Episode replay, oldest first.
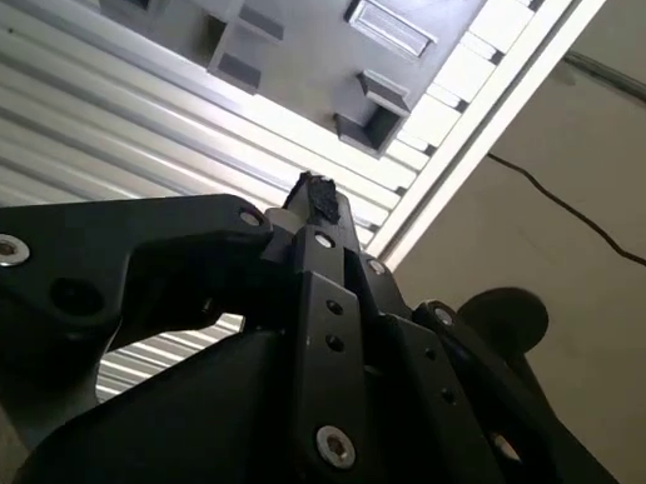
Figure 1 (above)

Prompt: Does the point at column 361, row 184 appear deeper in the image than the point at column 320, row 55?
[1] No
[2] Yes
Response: [2] Yes

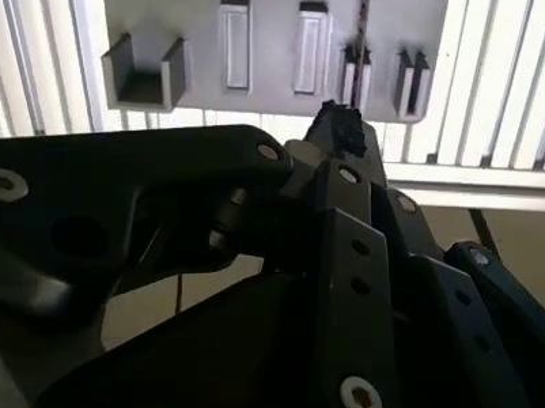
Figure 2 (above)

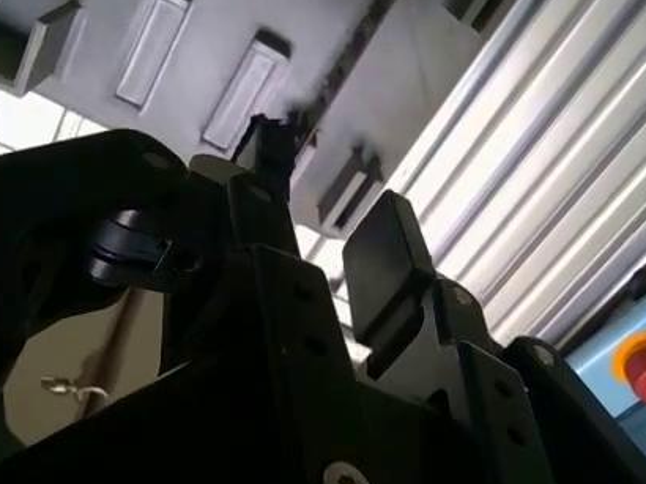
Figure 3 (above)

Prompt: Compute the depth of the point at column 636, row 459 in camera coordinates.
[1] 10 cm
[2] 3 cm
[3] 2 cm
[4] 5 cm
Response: [1] 10 cm

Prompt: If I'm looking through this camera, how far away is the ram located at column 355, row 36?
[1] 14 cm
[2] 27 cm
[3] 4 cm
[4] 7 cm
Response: [2] 27 cm

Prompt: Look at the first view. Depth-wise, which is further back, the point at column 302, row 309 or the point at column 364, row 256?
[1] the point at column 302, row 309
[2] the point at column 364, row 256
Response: [2] the point at column 364, row 256

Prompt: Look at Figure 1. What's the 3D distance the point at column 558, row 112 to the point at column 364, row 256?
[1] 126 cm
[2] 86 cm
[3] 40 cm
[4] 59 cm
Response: [1] 126 cm

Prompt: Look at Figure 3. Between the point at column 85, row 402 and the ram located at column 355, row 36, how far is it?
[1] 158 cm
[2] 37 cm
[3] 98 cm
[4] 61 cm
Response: [2] 37 cm

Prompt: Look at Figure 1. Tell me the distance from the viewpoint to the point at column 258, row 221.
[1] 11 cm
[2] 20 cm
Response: [1] 11 cm

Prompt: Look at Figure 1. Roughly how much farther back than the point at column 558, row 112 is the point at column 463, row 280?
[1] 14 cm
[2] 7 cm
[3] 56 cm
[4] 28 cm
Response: [4] 28 cm

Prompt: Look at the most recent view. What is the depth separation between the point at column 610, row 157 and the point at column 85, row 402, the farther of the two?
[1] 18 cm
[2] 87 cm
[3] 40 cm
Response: [1] 18 cm

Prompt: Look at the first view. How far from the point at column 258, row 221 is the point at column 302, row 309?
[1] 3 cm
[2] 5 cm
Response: [1] 3 cm

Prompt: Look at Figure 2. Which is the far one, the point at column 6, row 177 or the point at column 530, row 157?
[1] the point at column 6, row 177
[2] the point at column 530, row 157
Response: [2] the point at column 530, row 157

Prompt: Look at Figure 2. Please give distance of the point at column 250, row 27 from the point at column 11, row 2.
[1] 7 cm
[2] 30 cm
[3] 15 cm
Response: [3] 15 cm

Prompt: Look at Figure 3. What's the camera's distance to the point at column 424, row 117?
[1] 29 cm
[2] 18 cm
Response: [1] 29 cm

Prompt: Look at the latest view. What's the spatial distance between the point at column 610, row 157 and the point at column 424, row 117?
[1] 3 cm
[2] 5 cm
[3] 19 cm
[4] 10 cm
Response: [4] 10 cm

